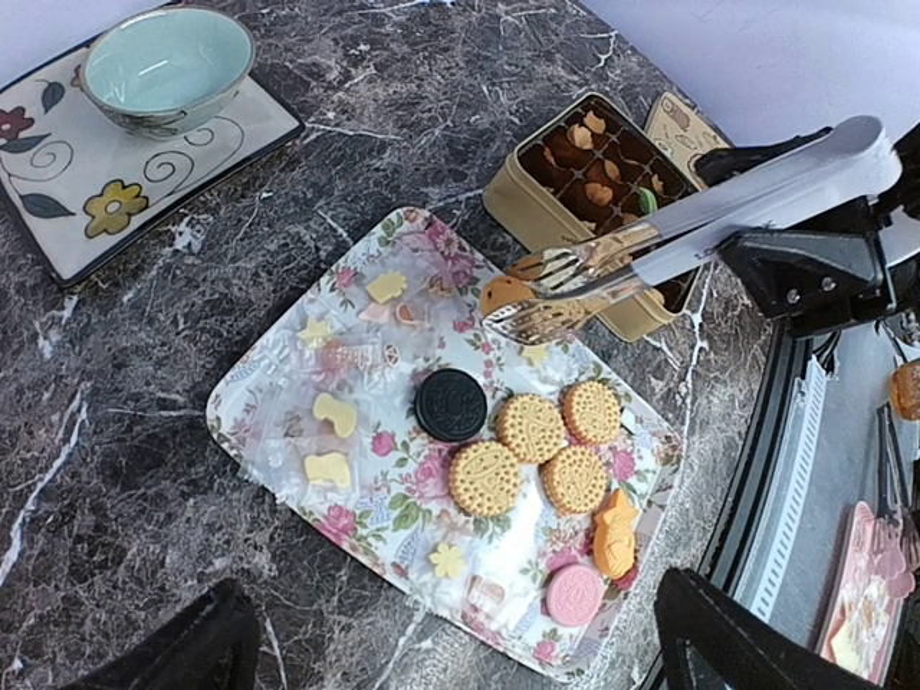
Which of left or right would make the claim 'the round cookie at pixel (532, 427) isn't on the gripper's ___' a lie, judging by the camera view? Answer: right
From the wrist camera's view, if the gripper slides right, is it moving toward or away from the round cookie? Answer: toward
